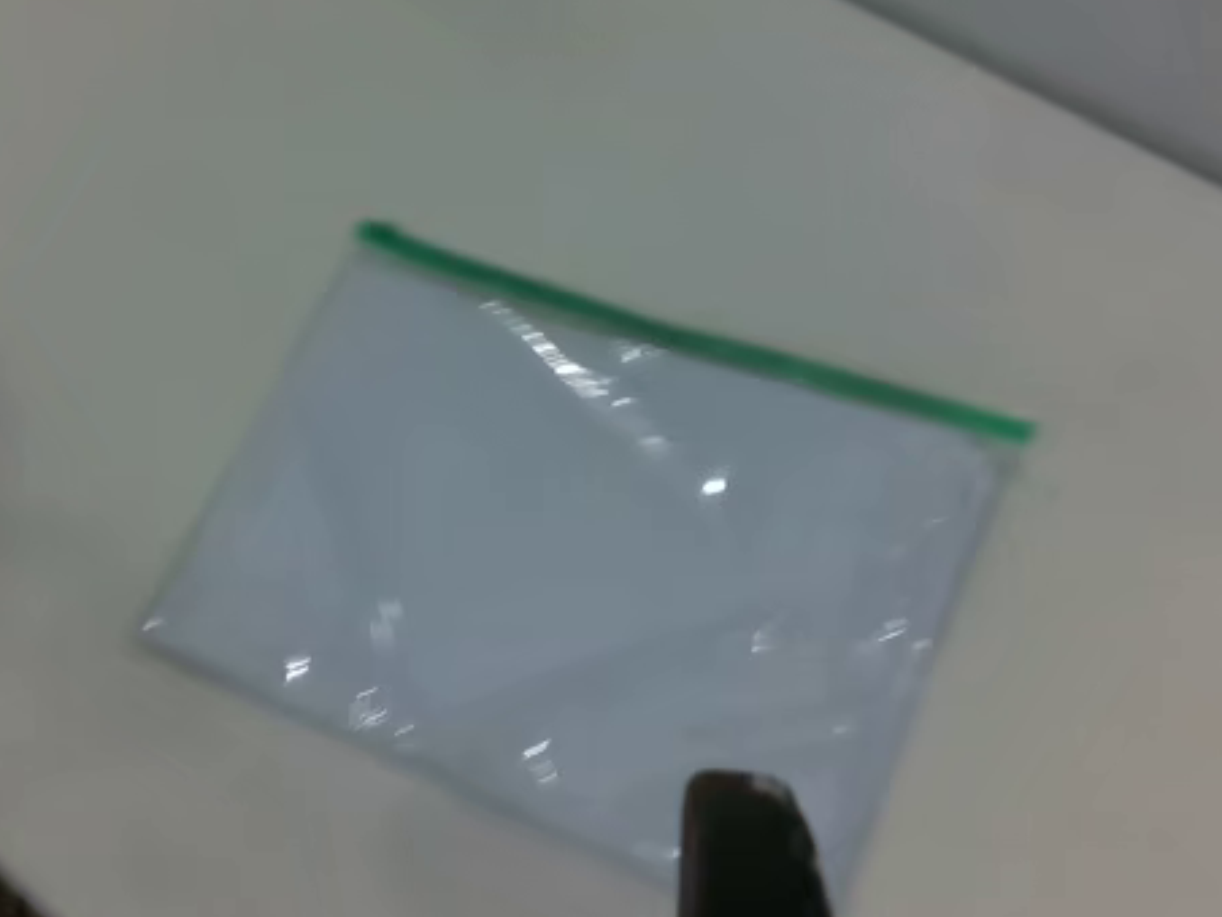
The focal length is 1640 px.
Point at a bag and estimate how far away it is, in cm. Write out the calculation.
Pixel: (593, 545)
Edges: (262, 411), (922, 684)
Span in the image = sqrt((922 - 262)^2 + (684 - 411)^2) = 714 px
Actual span: about 31.3 cm
Depth = focal length * actual span / span in the image = 1640 * 31.3 / 714 = 71.9 cm
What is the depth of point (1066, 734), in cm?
63.5
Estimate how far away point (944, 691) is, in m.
0.651
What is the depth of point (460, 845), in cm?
65.7
